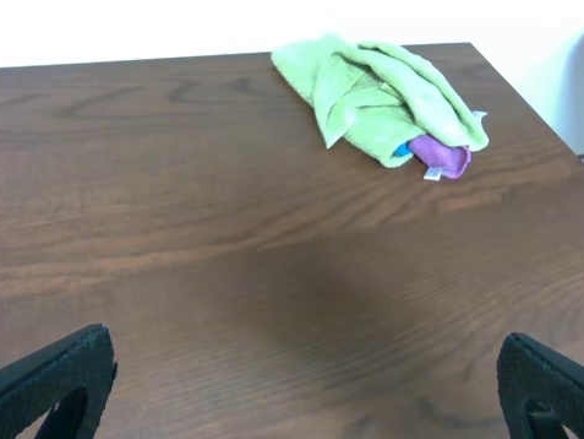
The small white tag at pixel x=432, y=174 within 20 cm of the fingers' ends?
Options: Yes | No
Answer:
No
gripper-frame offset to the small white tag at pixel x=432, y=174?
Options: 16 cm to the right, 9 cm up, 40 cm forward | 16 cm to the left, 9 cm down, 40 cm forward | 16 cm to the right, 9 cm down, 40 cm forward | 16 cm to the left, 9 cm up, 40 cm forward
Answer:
16 cm to the right, 9 cm down, 40 cm forward
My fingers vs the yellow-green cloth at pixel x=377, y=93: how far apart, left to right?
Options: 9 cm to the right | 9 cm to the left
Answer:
9 cm to the right
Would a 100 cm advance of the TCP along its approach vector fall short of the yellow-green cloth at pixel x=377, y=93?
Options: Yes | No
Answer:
No
